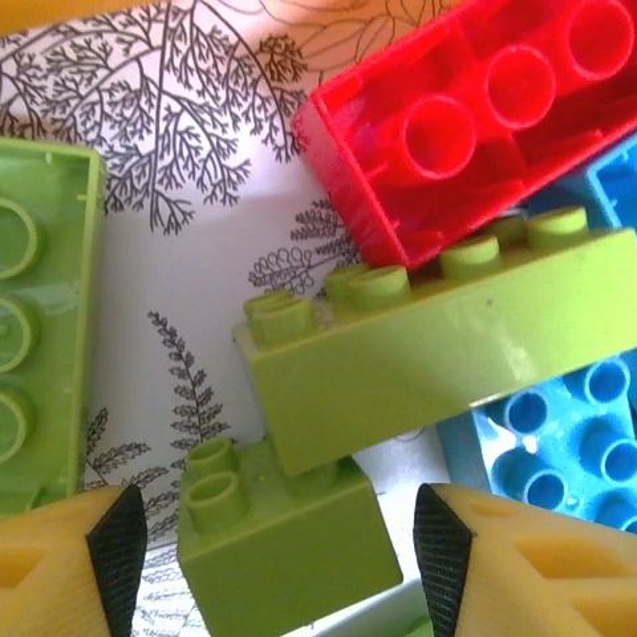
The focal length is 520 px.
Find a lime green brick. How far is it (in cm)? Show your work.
Location: (279, 551)
Edge pixels: (179, 560), (375, 493)
Apparent size = sqrt((375 - 179)^2 + (560 - 493)^2) = 207 px
Real size: about 3.0 cm
Distance from the camera = focal length * real size / apparent size = 520 * 3.0 / 207 = 7.5 cm
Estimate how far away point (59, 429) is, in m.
0.092
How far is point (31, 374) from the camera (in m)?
0.091
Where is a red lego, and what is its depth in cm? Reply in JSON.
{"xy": [455, 122], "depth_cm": 8.3}
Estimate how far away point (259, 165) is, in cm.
10.0
